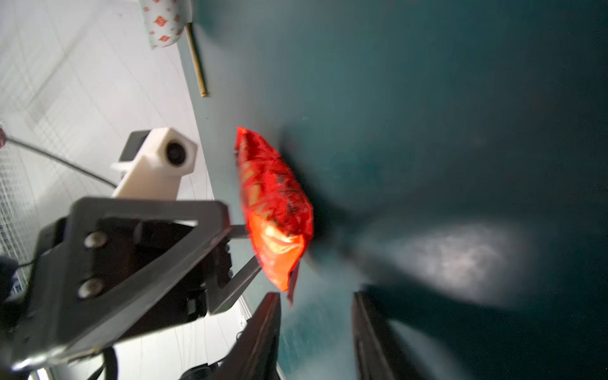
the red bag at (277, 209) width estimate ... 3.4 cm
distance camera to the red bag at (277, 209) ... 10.3 cm
